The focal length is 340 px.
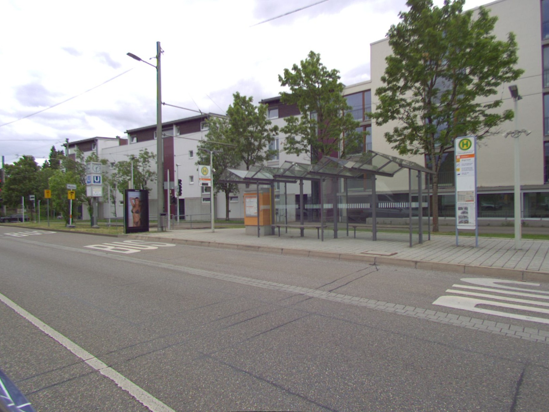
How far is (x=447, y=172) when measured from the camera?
25.7 m

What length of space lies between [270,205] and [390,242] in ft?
17.8

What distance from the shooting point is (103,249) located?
13.4m

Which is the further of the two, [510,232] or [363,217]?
[363,217]

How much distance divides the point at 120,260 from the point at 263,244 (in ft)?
15.1

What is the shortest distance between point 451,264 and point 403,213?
1720 cm

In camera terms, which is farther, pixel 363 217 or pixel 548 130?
pixel 363 217

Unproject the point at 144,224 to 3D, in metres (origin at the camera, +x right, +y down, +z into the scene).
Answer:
(-7.30, 0.99, 19.11)

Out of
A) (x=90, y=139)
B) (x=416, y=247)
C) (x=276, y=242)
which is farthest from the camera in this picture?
(x=90, y=139)

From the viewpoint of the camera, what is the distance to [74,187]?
24451 millimetres

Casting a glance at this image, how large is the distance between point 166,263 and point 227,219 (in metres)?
22.8

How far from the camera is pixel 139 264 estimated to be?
9.43m

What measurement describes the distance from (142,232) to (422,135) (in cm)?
1696

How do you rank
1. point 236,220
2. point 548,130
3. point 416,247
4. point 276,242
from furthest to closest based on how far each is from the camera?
point 236,220
point 548,130
point 276,242
point 416,247

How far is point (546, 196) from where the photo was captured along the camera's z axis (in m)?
19.1

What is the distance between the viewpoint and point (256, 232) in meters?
14.6

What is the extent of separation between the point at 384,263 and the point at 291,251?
9.55 ft

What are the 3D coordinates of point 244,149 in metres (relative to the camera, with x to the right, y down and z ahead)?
(-2.20, -3.93, 24.55)

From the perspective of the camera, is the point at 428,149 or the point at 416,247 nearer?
the point at 416,247

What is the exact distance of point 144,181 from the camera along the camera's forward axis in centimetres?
3809

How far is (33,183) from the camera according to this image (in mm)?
52686

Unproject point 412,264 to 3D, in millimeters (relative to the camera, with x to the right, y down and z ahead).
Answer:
(3193, 1319, 7988)

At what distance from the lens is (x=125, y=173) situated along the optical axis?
35.7 metres
